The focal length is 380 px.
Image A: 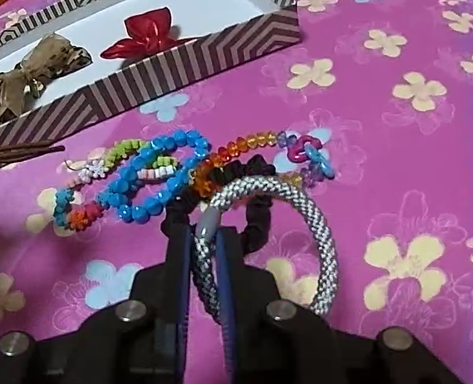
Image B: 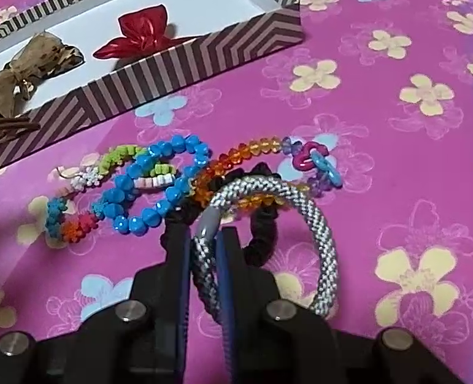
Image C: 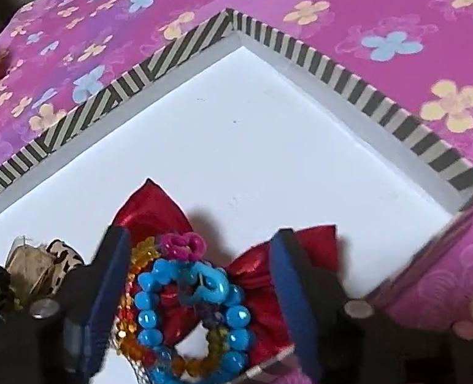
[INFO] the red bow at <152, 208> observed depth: 168 mm
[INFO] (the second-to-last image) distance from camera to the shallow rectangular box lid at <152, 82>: 259 mm
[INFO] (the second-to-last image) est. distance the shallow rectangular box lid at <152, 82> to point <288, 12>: 117 mm
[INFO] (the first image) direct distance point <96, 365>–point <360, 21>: 338 mm
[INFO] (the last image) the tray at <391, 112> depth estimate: 159 mm
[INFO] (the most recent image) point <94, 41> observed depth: 443 mm
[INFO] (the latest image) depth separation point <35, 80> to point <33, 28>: 142 mm
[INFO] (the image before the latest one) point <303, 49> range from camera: 284 mm
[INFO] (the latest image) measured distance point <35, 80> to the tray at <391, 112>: 465 mm
